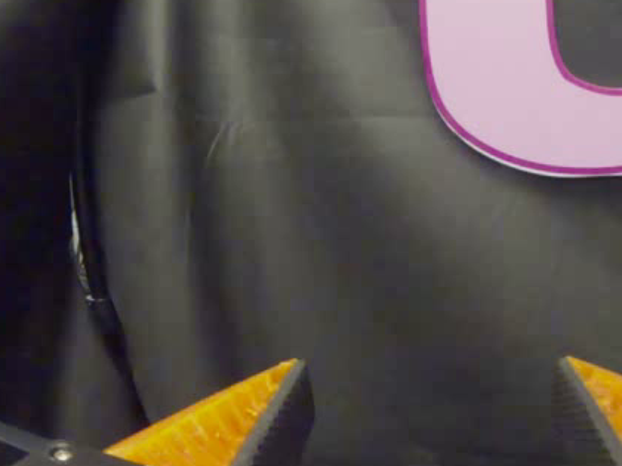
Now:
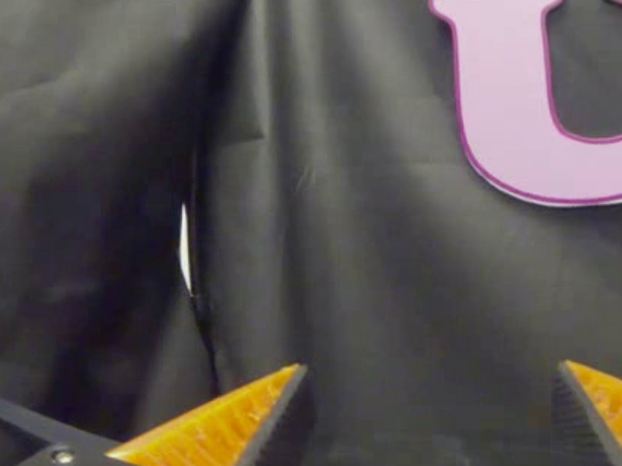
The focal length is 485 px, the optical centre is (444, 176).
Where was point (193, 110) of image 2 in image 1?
[72, 59]
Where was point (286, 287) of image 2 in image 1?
[203, 288]
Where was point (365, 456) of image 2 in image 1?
out of view
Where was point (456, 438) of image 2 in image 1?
[428, 454]
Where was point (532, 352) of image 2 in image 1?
[519, 356]
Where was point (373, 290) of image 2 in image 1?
[315, 287]
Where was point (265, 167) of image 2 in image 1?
[161, 131]
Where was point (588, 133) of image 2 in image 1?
[601, 80]
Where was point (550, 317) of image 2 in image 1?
[543, 319]
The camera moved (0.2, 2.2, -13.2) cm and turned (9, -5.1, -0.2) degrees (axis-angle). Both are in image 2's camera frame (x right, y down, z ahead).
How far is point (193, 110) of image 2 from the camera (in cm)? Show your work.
Same point in image 1: (72, 59)
Lens distortion: too large to triangulate
Depth by eye ≈ 44.3 cm
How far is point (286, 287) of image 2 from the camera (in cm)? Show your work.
Same point in image 1: (203, 288)
Lens distortion: too large to triangulate
Depth by eye ≈ 46.2 cm
